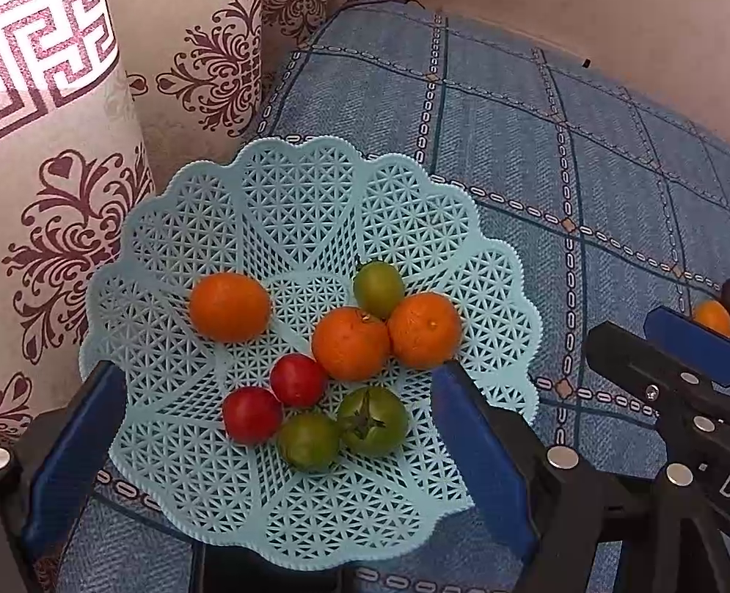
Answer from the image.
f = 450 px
Prompt: When you look at this picture and think about how far things are from the camera, which would you say is nearer, the patterned curtain @ (1, 178) or the pale blue lattice basket @ (317, 200)?
Response: the patterned curtain

Prompt: Which is further off, pixel (438, 18) or pixel (231, 380)?
Response: pixel (438, 18)

Prompt: Need depth of pixel (532, 241) from the camera.
Response: 31.0 cm

Prompt: Between pixel (12, 490) and pixel (410, 395), which is nearer the lens?
Response: pixel (12, 490)

Prompt: What is the Euclidean distance between the pale blue lattice basket @ (317, 200) and the patterned curtain @ (1, 178)?
Response: 17.4 cm

Prompt: How distant is pixel (231, 380) from pixel (410, 395)?
Response: 9.5 cm

